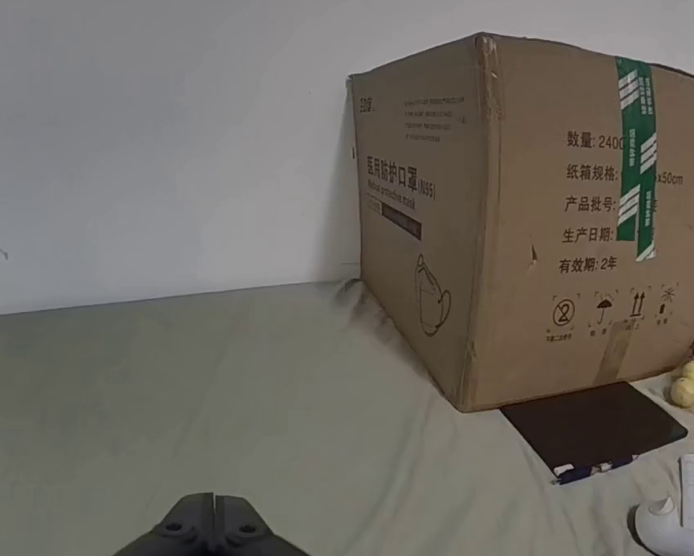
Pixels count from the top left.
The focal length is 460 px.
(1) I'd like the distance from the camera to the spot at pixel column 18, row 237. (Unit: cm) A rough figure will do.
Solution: That's 95 cm.
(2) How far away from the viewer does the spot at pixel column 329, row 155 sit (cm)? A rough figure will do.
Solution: I'd estimate 111 cm.
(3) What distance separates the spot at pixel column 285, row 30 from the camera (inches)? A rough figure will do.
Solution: That's 39 in.
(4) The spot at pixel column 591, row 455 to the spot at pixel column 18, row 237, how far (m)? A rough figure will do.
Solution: Estimated: 1.26 m.
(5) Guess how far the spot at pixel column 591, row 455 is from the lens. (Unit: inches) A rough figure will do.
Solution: Depth: 22 in.
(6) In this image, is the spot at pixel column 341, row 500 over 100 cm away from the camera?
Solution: Nope
